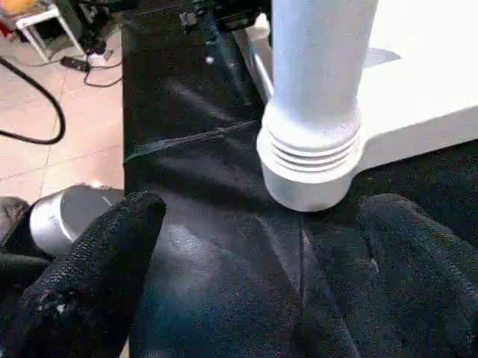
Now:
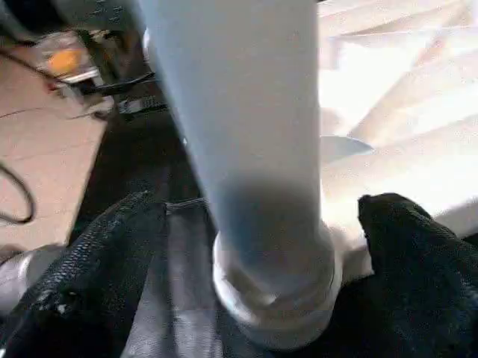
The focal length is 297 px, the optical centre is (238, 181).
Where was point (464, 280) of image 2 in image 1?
on the gripper
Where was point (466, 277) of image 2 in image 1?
on the gripper
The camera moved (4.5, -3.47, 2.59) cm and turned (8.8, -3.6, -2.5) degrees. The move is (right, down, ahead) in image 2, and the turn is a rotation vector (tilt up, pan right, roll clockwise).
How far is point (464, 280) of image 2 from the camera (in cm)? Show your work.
Same point in image 1: it moves with the camera, so can't triangulate
Depth ≈ 6.2 cm
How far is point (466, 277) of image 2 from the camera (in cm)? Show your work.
Same point in image 1: it moves with the camera, so can't triangulate
Depth ≈ 6.2 cm
